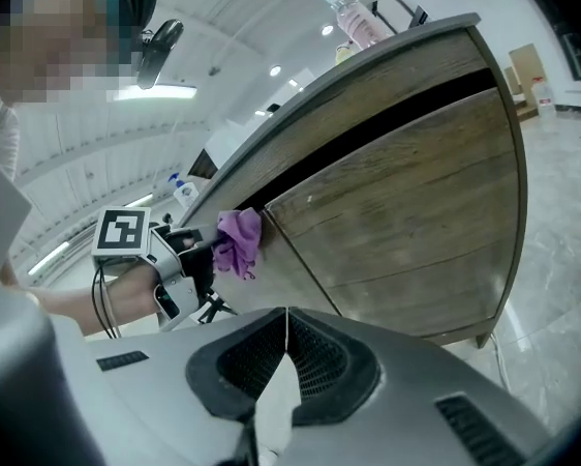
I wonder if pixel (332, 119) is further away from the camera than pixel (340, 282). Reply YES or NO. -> NO
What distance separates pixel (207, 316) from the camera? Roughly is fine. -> approximately 49 inches
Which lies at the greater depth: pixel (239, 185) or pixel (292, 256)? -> pixel (292, 256)
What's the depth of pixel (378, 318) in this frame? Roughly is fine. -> approximately 12 inches
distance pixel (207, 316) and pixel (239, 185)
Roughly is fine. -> approximately 59 inches
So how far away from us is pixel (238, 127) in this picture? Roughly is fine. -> approximately 119 inches
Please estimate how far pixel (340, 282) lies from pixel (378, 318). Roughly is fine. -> approximately 6 inches
